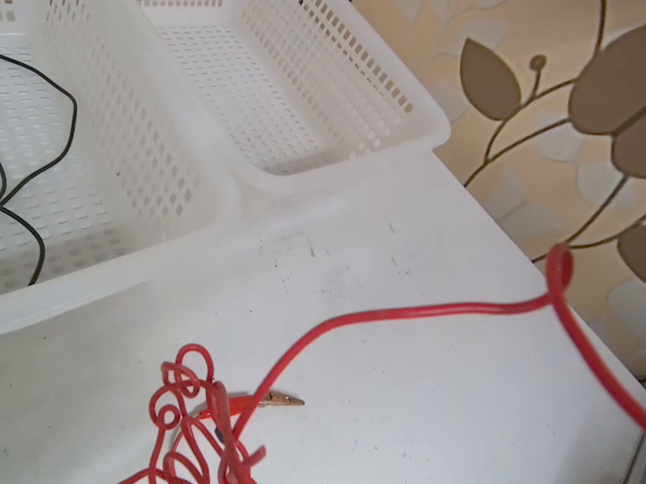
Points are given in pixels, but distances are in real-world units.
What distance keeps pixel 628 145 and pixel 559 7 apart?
166 millimetres

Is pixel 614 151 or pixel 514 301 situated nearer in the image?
pixel 514 301

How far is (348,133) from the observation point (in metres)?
0.49

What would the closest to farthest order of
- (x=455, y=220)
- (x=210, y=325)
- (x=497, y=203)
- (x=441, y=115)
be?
(x=210, y=325) < (x=441, y=115) < (x=455, y=220) < (x=497, y=203)

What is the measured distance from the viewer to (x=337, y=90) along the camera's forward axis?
1.608 feet

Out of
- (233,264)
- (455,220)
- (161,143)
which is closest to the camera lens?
(161,143)

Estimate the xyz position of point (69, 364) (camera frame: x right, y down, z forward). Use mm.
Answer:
(-169, 77, 243)

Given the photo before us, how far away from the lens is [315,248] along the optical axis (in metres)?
0.42

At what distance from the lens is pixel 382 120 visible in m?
0.47

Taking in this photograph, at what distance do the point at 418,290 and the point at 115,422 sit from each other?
32.0cm

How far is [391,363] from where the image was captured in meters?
0.39

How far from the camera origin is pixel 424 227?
0.52m

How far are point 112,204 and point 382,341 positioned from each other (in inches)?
10.44

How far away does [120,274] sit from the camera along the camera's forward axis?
0.19 meters

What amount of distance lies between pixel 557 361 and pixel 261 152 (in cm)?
38.5

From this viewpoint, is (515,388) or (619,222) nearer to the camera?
(515,388)

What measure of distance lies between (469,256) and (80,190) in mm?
427

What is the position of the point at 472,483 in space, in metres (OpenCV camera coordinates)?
(0.120, 0.189, 0.363)

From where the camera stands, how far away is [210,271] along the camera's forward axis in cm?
34.0

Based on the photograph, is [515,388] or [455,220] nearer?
[515,388]

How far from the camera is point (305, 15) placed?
498 millimetres

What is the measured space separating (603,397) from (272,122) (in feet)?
1.50

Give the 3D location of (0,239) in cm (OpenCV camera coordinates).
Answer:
(-22.9, -0.3, 25.5)
